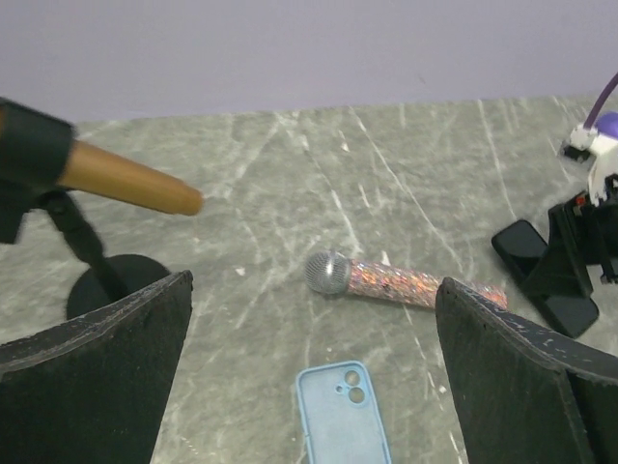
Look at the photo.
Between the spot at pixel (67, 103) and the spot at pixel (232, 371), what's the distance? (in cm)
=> About 42.8 cm apart.
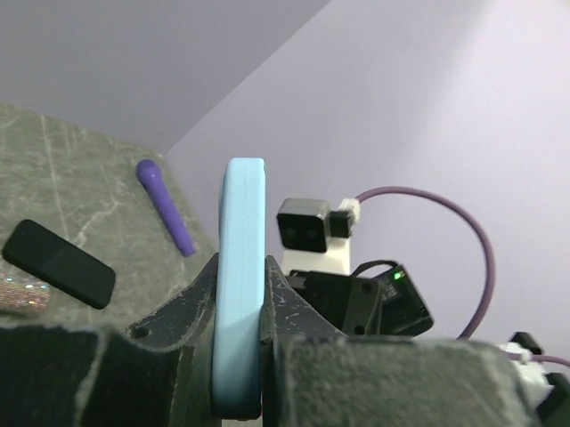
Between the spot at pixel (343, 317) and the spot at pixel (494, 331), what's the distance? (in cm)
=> About 62.6 cm apart.
